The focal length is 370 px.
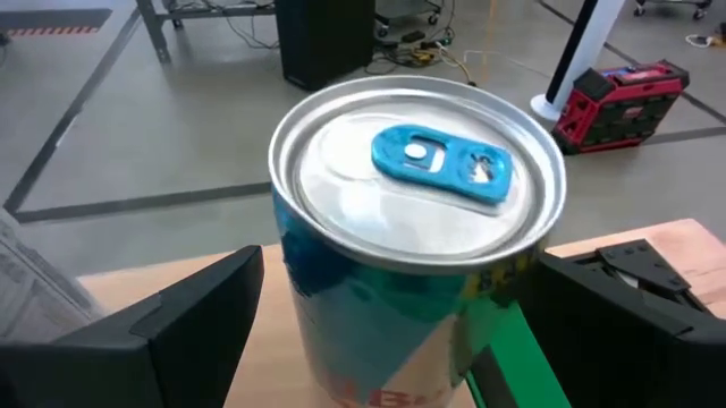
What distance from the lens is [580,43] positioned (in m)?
1.80

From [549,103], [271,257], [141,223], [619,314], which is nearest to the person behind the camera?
[619,314]

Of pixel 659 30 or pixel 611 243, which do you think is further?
pixel 659 30

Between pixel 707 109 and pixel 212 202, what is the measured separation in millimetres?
2918

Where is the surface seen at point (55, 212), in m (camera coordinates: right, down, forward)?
(-1.325, 0.042, 1.583)

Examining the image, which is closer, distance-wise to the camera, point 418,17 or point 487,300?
point 487,300

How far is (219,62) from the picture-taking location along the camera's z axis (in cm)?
253.6

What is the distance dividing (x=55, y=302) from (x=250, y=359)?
0.10 meters

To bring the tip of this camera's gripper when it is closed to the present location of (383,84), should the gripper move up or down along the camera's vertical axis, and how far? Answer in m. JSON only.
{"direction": "up", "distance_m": 0.055}

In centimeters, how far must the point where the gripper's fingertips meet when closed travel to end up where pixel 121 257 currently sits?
162.7

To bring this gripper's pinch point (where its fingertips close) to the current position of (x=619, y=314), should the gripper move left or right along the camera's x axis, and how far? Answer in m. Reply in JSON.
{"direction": "right", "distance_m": 0.038}

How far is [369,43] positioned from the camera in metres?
2.43

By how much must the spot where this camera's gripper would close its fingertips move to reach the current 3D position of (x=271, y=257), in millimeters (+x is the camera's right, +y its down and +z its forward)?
(-61, 13, 103)

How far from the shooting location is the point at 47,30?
285.4cm

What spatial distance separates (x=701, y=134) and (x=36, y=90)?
396.0 cm

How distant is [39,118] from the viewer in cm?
205.7

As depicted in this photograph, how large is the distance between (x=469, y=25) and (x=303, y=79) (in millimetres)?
1698

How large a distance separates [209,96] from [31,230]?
115.3 centimetres

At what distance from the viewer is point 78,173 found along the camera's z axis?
69.17 inches

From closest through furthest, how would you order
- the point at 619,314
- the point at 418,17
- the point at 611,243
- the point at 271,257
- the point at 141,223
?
the point at 619,314 < the point at 271,257 < the point at 611,243 < the point at 141,223 < the point at 418,17

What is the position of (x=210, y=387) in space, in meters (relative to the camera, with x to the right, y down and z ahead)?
(-0.031, 0.039, 0.077)

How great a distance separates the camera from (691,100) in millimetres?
2312

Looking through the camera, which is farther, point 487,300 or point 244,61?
point 244,61

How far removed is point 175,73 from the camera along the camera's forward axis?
8.010ft

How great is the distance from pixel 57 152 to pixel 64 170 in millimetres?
180

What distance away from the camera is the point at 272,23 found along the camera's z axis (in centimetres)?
288.9

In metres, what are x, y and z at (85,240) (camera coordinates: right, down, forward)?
(-1.113, 0.155, 1.480)
